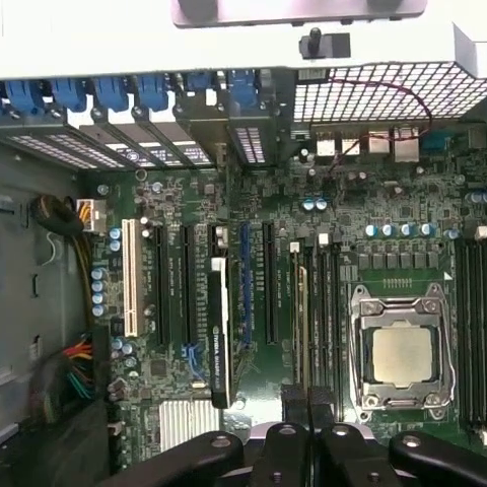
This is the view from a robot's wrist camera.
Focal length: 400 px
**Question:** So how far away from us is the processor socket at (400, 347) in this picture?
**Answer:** 29.5 centimetres.

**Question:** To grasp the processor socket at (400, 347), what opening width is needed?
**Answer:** 7.4 centimetres.

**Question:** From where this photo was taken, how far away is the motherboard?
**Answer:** 30.3 centimetres.

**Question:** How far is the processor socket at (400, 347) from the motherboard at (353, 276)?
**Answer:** 6.2 centimetres.

